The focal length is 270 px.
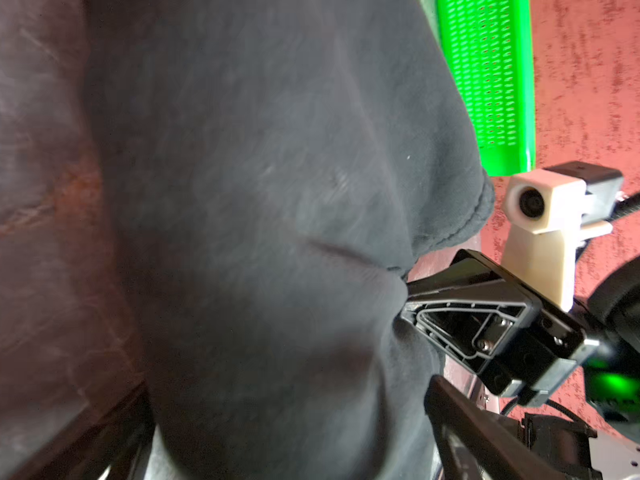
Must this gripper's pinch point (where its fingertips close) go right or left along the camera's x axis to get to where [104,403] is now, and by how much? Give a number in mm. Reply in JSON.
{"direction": "left", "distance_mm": 63}

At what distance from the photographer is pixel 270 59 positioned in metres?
0.06

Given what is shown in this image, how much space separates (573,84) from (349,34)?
749 mm

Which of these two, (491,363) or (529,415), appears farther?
(529,415)

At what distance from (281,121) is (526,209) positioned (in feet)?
0.64

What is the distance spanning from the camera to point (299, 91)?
6.4 centimetres

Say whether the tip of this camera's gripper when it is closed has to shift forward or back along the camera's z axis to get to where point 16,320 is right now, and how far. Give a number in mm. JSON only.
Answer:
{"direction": "back", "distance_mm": 25}

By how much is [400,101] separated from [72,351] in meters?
0.14

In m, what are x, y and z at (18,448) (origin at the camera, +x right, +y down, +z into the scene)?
(-0.085, 0.055, 0.068)

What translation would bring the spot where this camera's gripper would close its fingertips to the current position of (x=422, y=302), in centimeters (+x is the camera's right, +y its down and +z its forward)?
(7.7, -1.2, 9.3)

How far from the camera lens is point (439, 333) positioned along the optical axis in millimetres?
198

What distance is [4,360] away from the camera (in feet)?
0.22

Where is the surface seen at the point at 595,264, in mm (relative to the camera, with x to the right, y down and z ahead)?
(558, 47, 613)

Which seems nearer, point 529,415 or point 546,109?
point 529,415

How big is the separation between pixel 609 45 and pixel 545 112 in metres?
0.12

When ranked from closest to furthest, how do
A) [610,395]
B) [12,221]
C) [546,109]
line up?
[12,221] → [610,395] → [546,109]

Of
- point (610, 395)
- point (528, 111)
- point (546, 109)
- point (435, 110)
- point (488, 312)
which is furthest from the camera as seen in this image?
point (546, 109)

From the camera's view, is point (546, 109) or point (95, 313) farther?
point (546, 109)

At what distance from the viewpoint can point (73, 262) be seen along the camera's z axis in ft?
0.26

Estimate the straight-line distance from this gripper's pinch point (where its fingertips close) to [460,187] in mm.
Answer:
115

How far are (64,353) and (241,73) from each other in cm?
9.4

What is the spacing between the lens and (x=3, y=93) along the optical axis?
68mm

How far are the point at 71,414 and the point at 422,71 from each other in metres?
0.17

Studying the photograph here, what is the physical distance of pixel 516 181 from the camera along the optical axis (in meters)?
0.20

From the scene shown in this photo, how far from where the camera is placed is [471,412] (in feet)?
0.26

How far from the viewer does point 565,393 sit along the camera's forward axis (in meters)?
0.66

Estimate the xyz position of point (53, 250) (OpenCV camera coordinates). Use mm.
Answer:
(-82, 3, 75)
